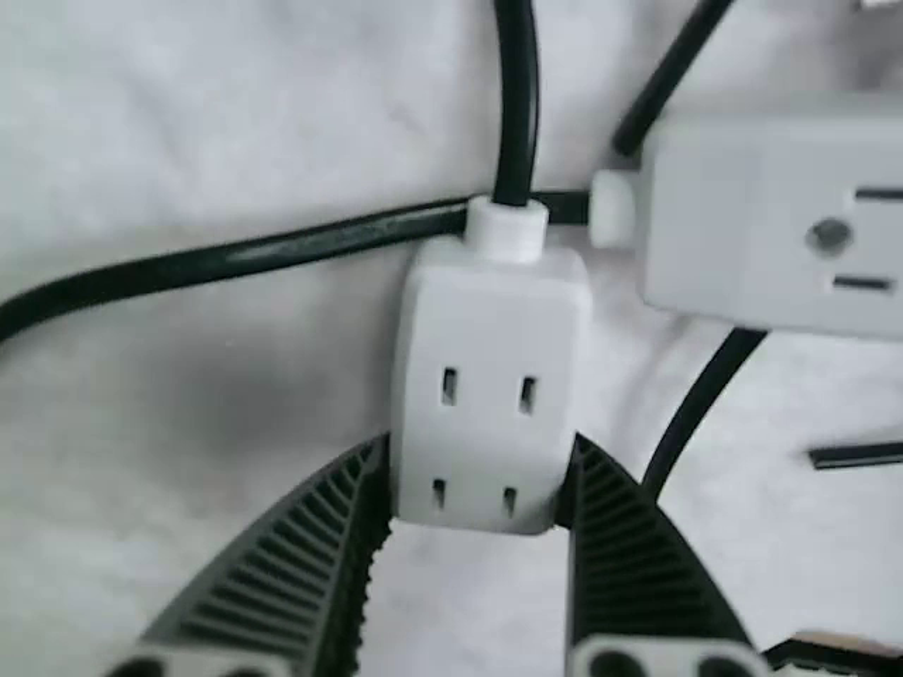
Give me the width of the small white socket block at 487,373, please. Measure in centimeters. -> Close to 3.1 cm.
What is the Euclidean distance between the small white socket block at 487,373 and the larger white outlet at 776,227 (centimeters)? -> I get 4.8 cm.
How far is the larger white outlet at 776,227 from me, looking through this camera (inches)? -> Estimated at 3.5 in.
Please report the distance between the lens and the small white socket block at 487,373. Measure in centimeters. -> Close to 10.7 cm.
